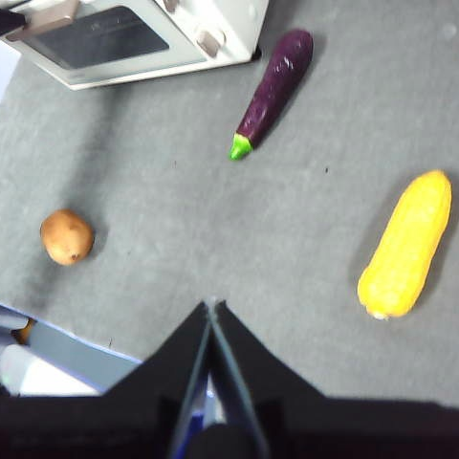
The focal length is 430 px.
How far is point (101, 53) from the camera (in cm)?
61.0
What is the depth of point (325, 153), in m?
0.47
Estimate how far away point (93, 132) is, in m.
0.71
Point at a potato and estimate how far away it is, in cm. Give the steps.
Position in the image: (66, 236)
Opposite edges: (48, 255), (84, 219)
Span in pixels = √((84 − 48)² + (255 − 219)²) = 51 px
True span ≈ 6.8 cm
Distance from the camera = focal length × true span ÷ span in pixels = 430 × 6.8 ÷ 51 = 57.3 cm
